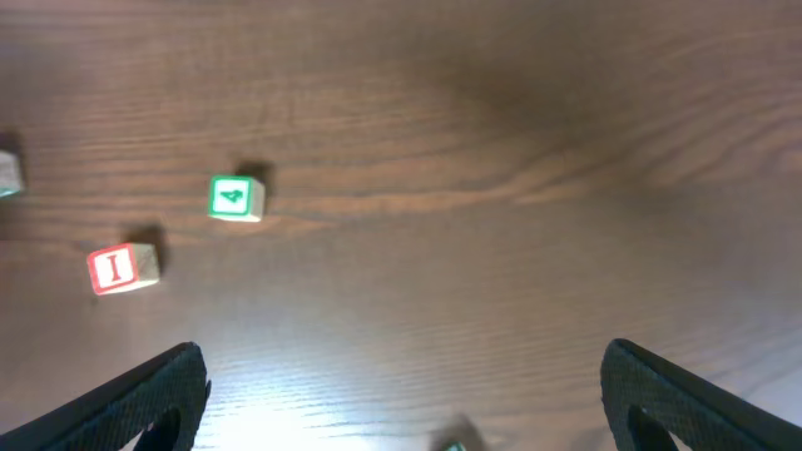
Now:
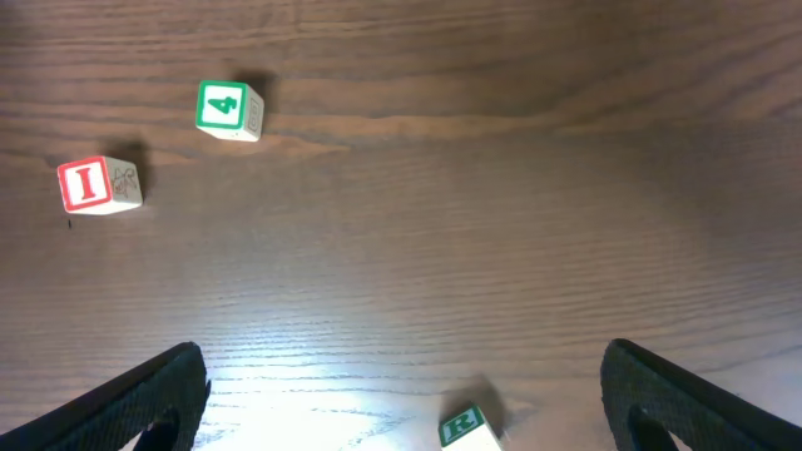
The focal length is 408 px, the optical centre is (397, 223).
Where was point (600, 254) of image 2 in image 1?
[556, 303]
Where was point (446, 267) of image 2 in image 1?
[427, 322]
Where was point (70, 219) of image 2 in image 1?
[95, 298]
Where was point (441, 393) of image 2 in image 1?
[427, 433]
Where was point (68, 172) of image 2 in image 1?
[97, 258]
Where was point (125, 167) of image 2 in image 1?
[146, 249]
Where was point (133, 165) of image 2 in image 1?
[151, 247]
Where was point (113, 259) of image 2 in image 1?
[134, 331]
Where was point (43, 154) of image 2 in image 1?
[71, 240]
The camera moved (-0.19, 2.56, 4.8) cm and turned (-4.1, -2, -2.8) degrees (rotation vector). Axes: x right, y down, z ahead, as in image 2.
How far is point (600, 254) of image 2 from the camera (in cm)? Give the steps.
Match in image 1: (556, 303)
Lens distortion: small
Without the rotation = (556, 303) rotated by (4.1, 2, 2.8) degrees = (567, 282)
Disparity in x = 567 - 600 = -33 px
Pixels from centre = 567 - 397 = 170 px
Depth = (focal length * move right - pixels from centre * move ahead) / disparity = (408 * (-0.19) - 170 * 4.8) / (-33) = (-77.52 - 816) / (-33) = -893.52 / (-33) = 27.1 cm
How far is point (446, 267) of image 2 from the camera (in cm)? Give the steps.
Match in image 1: (427, 322)
Lens distortion: small
Without the rotation = (427, 322) rotated by (4.1, 2, 2.8) degrees = (437, 293)
Disparity in y = 293 - 267 = 26 px
Pixels from centre = 293 - 223 = 70 px
Depth = (focal length * move down - pixels from centre * move ahead) / disparity = (408 * 2.56 - 70 * 4.8) / 26 = (1044.48 - 336) / 26 = 708.48 / 26 = 27.2 cm
